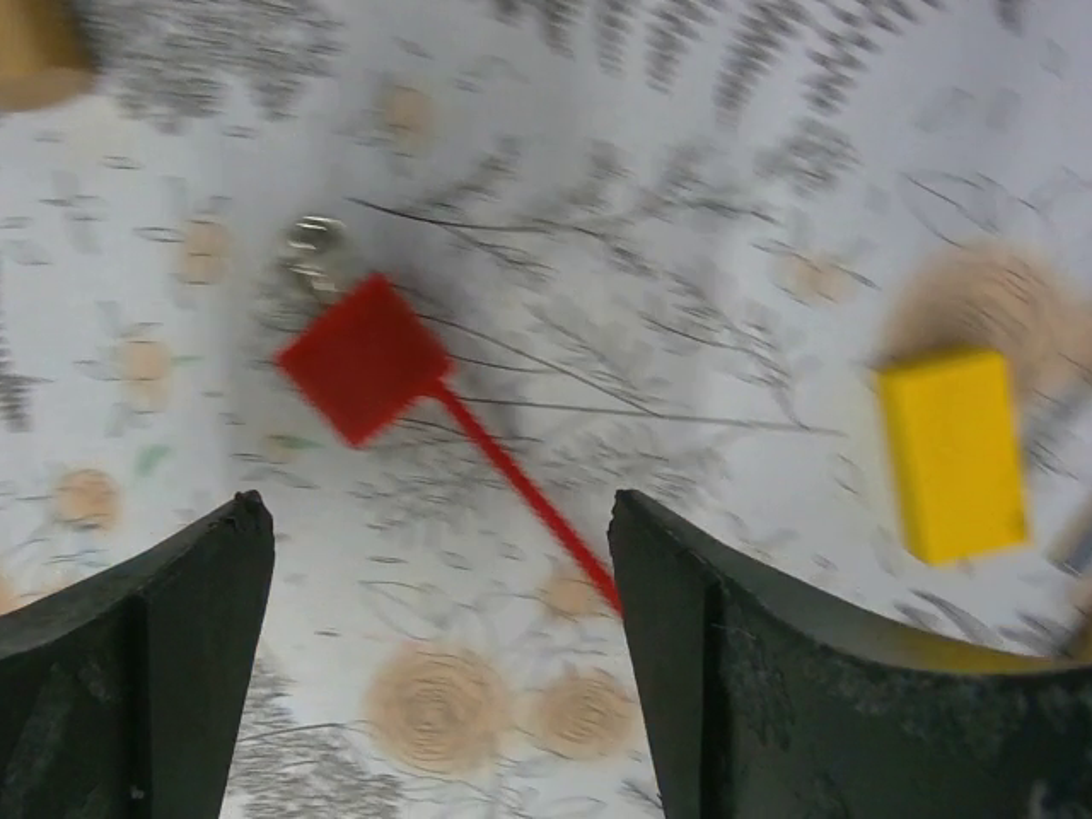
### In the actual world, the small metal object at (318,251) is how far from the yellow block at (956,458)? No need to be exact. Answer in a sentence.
The distance is about 7 inches.

